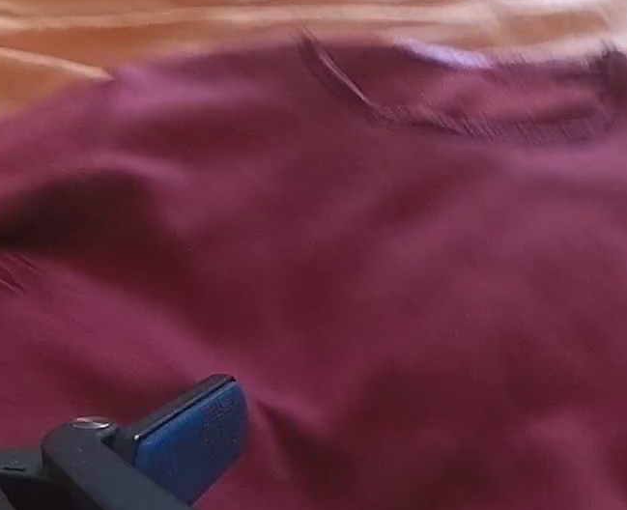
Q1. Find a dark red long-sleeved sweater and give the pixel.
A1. (434, 276)

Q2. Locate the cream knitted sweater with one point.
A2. not in the image

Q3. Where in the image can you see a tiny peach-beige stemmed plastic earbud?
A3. not in frame

